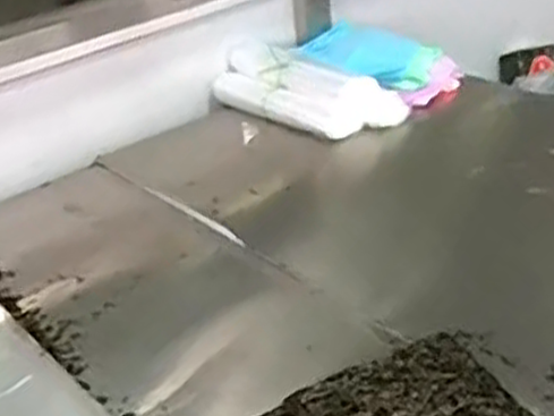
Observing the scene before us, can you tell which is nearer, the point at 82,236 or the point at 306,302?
the point at 306,302

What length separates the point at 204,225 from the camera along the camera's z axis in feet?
5.148

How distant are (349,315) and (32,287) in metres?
0.507

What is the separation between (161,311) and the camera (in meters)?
1.487

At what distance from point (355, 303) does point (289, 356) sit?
0.153 meters

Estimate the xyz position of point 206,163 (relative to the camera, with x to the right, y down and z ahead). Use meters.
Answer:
(-0.142, -0.090, 1.788)

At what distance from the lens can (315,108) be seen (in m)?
1.773

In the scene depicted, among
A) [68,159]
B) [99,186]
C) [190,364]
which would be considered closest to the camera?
[190,364]

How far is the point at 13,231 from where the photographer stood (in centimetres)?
161.0

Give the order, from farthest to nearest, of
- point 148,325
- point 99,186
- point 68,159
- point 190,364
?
point 68,159 → point 99,186 → point 148,325 → point 190,364

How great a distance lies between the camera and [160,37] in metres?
1.849

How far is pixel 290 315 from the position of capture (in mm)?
1236

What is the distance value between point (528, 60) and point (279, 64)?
3.425 ft

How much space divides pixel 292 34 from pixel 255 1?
0.476ft

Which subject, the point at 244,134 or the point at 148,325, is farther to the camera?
the point at 244,134

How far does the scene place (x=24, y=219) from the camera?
1.631 metres

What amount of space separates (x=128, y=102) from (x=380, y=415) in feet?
4.042

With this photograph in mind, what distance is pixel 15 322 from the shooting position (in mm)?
1308

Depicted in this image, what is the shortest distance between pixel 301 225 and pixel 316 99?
296 mm

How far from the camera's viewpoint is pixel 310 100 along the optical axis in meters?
1.785

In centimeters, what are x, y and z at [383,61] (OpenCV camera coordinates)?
(26.6, -36.5, 218.3)

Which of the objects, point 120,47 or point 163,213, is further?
point 120,47

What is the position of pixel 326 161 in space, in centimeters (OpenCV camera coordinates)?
(10.2, -9.5, 179.9)
